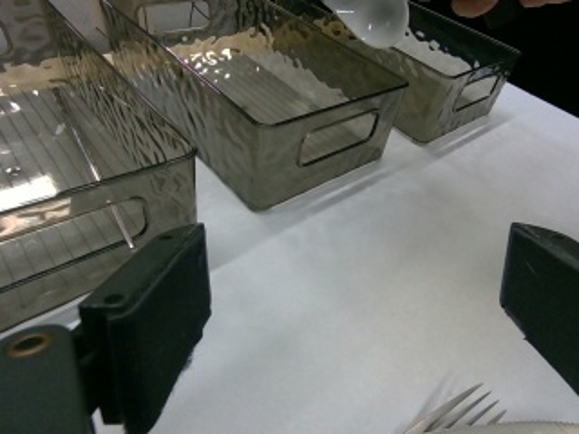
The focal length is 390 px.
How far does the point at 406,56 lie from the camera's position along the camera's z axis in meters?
0.36

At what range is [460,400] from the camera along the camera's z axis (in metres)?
0.21

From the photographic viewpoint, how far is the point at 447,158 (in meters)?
0.39

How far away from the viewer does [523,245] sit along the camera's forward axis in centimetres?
8.4

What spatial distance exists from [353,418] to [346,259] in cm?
10.7

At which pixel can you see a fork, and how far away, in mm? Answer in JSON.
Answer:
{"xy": [458, 415], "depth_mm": 206}

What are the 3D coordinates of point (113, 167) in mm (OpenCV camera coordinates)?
(-135, -38, 315)

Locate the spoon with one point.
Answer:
[375,17]

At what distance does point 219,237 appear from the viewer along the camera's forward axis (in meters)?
0.28

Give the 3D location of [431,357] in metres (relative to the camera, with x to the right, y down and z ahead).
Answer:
(0.086, 0.085, 0.230)

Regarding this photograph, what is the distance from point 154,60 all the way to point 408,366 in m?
0.30

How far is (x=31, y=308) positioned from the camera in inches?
8.47

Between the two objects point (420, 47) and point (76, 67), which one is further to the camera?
point (420, 47)

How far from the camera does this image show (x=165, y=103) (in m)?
0.35

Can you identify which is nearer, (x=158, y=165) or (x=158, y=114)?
(x=158, y=165)

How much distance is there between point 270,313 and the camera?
0.24m

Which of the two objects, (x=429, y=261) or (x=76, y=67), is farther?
(x=76, y=67)

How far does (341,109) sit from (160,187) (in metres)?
0.14

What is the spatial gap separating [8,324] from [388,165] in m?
0.30
